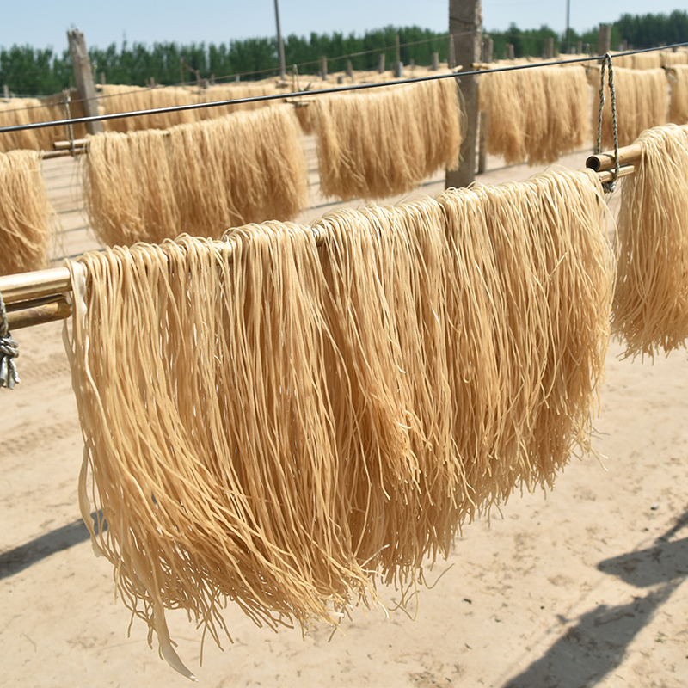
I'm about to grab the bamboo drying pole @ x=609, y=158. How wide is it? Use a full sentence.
The bamboo drying pole @ x=609, y=158 has a width of 0.03 meters.

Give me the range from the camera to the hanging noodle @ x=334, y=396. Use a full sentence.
The hanging noodle @ x=334, y=396 appears at a camera distance of 1.52 meters.

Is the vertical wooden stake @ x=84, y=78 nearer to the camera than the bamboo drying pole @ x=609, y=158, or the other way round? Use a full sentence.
The nearer to the camera, of the bamboo drying pole @ x=609, y=158 and the vertical wooden stake @ x=84, y=78, is the bamboo drying pole.

